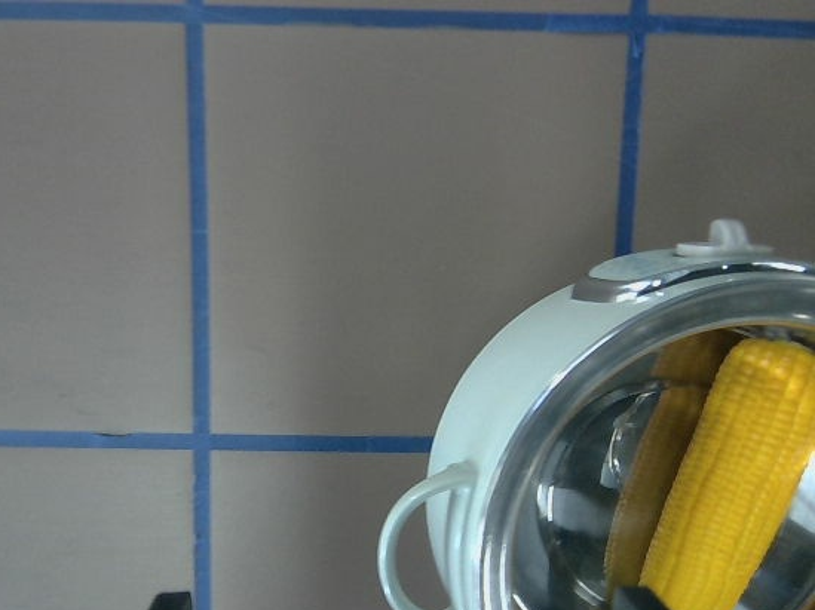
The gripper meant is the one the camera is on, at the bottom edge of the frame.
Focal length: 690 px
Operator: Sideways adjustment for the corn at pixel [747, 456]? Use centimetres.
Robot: From here, 17 cm to the right.
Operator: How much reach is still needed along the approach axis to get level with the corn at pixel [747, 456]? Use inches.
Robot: Approx. 6 in.
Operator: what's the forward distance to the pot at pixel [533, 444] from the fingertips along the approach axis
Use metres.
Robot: The pot at pixel [533, 444]: 0.11 m.
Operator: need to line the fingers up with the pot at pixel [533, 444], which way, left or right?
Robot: For the pot at pixel [533, 444], it's right.
